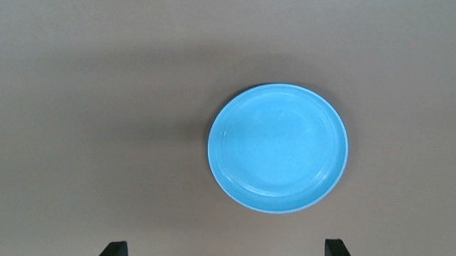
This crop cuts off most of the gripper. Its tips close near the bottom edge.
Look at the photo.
How far am I from the blue plate near x=277, y=140, measured at the fingertips? Answer in cm.
Answer:
32.8
